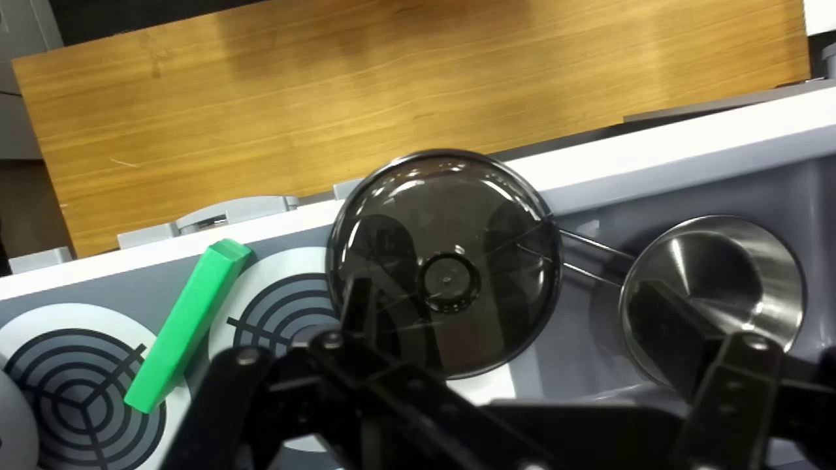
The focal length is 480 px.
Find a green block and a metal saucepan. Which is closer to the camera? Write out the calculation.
Green block: at (186, 327), depth ~ 23.1 cm
Metal saucepan: at (771, 273), depth ~ 32.0 cm
Depths: 23.1 < 32.0
Closer: green block
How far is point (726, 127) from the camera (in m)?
0.245
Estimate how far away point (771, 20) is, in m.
0.745
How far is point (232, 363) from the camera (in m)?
0.104
